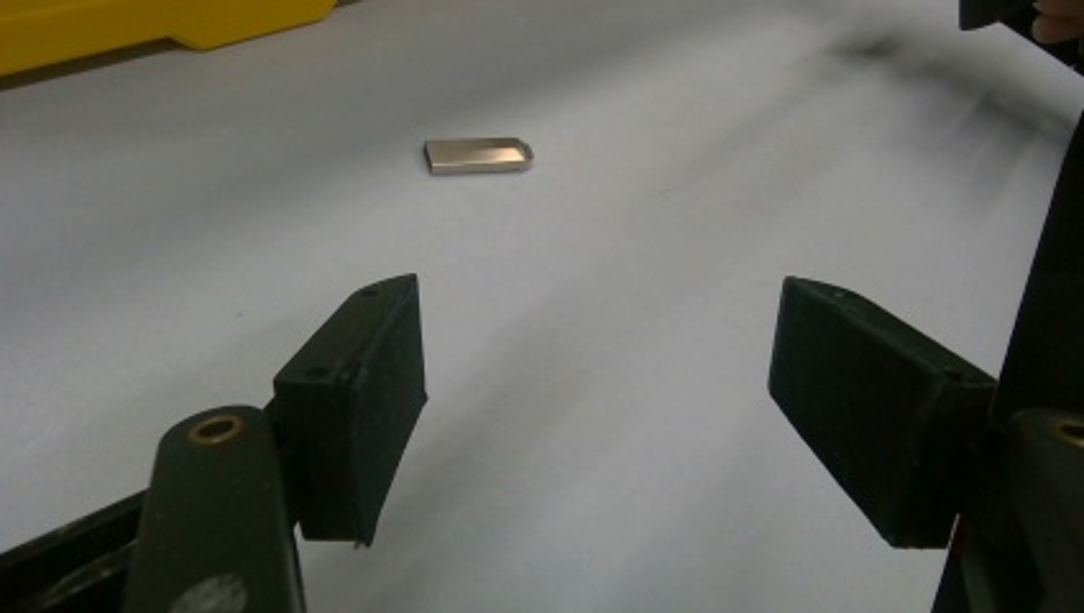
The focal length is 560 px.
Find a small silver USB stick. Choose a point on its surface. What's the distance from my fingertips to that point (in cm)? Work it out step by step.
Where the fingertips would meet: at (592, 338), depth: about 11.2 cm
Small silver USB stick: at (479, 154), depth: about 19.1 cm
Ahead = object depth - fingertip depth = 19.1 - 11.2 = 7.9 cm
Right of the fingertips: about -3.1 cm
Down from the fingertips: about -5.9 cm
Total distance = sqrt(ahead^2 + right^2 + down^2) = sqrt(7.9^2 + (-3.1)^2 + (-5.9)^2) = 10.3 cm
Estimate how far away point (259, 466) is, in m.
0.06
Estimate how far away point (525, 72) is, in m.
0.23
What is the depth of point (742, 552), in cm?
14.5
